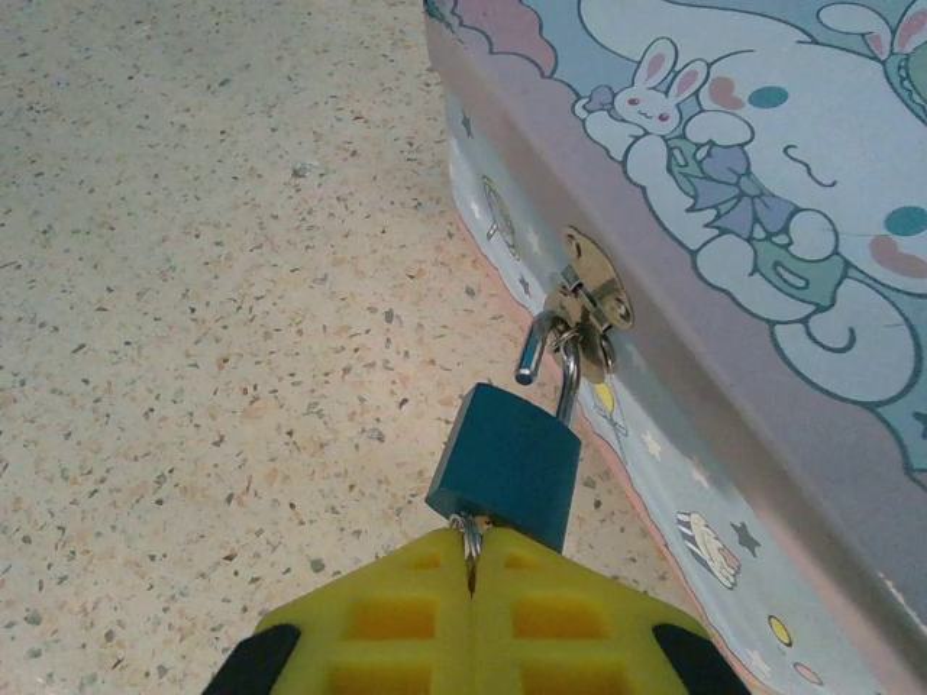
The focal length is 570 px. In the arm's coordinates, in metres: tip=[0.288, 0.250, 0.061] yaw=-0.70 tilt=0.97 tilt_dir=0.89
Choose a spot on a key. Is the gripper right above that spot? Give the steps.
Key: pixel (470, 540)
Spot straight below the gripper: (477, 598)
Offset right in the picture ≈ -0.001 m
Offset up in the picture ≈ 0.002 m
Picture right, in the arm's axes = (cos(yaw), sin(yaw)) = (cos(-0.70), sin(-0.70)) = (0.765, -0.644)
Picture up, in the arm's axes = (-sin(yaw), cos(yaw)) = (0.644, 0.765)
Move = offset right × picture right + offset up × picture up = -0.001 × (0.765, -0.644) + 0.002 × (0.644, 0.765) = (0.001, 0.002) m
Target = tip + move = (0.288, 0.250) + (0.001, 0.002) = (0.289, 0.252) m
Distance to move = √(0.001² + 0.002²) = 0.002 m
Lined up (within 0.02 m)? 0.002 < 0.02, so yes
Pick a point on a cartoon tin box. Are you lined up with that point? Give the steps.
Cartoon tin box: pixel (753, 217)
Spot straight below the gripper: (477, 598)
Offset right in the picture ≈ 0.048 m
Offset up in the picture ≈ 0.051 m
Picture right, in the arm's axes = (cos(yaw), sin(yaw)) = (cos(-0.70), sin(-0.70)) = (0.765, -0.644)
Picture up, in the arm's axes = (-sin(yaw), cos(yaw)) = (0.644, 0.765)
Move = offset right × picture right + offset up × picture up = 0.048 × (0.765, -0.644) + 0.051 × (0.644, 0.765) = (0.070, 0.008) m
Target = tip + move = (0.288, 0.250) + (0.070, 0.008) = (0.358, 0.258) m
Distance to move = √(0.070² + 0.008²) = 0.070 m
Lined up (within 0.02 m)? 0.070 ≥ 0.02, so no
